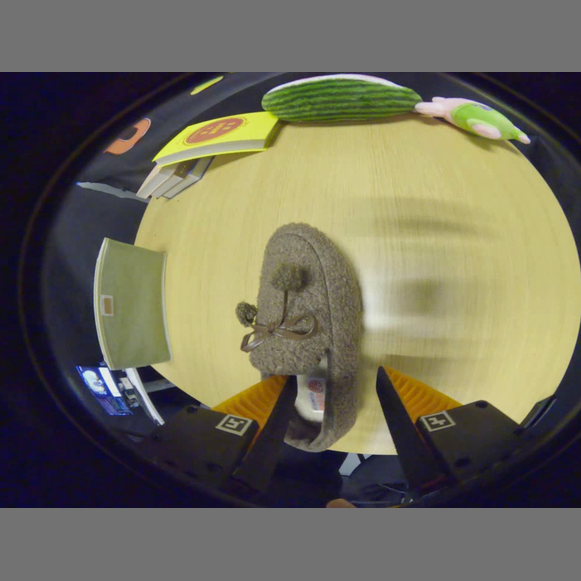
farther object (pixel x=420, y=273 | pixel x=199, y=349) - pixel x=199, y=349
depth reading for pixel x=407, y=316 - 15.6 centimeters
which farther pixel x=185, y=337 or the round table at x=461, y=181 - pixel x=185, y=337
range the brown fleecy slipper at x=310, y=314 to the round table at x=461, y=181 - 24.7 centimeters
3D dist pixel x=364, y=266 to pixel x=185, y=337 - 32.9 centimeters
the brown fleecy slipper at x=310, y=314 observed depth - 13.8 centimeters
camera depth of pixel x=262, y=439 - 6.2 centimeters
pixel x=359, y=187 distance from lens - 19.3 centimeters
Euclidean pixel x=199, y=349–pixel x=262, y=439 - 27.9 centimeters
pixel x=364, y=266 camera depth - 18.2 centimeters
